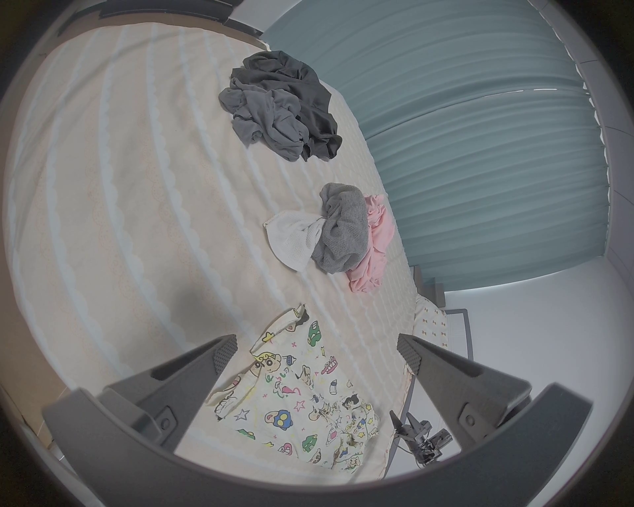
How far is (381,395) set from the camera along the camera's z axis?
539 mm

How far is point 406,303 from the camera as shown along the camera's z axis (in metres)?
0.988

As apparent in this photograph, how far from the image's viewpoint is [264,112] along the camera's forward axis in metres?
0.241

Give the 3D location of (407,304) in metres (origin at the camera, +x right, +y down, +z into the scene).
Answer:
(0.592, 0.330, 1.004)

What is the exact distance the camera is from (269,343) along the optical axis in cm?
23.1

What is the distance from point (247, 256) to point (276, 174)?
185mm

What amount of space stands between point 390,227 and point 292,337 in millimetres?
353

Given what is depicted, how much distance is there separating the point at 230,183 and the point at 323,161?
0.341 metres

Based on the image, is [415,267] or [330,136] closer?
[330,136]

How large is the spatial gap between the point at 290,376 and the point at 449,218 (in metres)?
1.618

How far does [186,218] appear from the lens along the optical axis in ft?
0.605

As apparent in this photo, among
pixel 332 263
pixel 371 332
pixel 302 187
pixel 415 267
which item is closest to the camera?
pixel 332 263

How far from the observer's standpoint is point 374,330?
1.809ft

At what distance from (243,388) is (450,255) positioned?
72.15 inches

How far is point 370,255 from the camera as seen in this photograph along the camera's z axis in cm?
42.0

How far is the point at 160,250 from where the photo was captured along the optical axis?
0.155m

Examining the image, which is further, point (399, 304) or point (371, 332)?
point (399, 304)

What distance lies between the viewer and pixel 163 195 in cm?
16.1

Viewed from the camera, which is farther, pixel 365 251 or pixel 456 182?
pixel 456 182

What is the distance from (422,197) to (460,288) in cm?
107.9

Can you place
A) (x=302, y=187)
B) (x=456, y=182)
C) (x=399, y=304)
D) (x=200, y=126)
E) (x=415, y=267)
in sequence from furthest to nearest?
(x=415, y=267) > (x=456, y=182) > (x=399, y=304) > (x=302, y=187) > (x=200, y=126)

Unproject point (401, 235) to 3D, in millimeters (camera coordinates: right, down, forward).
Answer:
(812, -173, 1521)

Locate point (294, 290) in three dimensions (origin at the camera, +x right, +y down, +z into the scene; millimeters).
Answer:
(-40, 68, 310)
